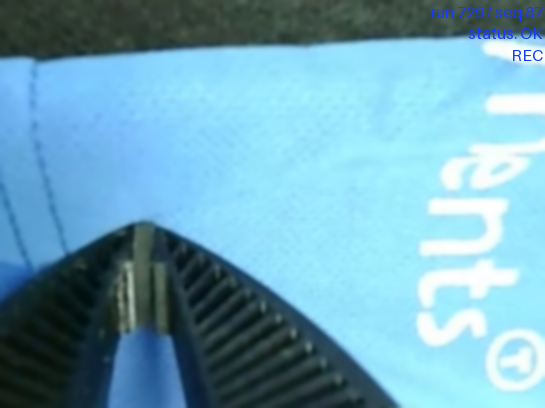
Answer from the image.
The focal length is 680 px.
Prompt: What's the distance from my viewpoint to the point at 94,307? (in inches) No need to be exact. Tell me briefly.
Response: Looks like 4 in.

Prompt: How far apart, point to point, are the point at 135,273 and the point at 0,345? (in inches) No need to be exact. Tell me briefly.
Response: I'd say 1 in.

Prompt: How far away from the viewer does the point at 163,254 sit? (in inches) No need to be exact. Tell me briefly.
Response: 5 in from the camera.

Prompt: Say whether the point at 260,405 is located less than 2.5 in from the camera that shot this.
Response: no

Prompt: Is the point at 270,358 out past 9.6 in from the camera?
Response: no

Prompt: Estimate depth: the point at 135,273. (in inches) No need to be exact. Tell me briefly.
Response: Its depth is about 5 in.

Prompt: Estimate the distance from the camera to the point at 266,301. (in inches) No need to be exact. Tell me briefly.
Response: It's 4 in away.

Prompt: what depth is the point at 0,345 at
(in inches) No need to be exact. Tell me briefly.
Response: Somewhere near 4 in.

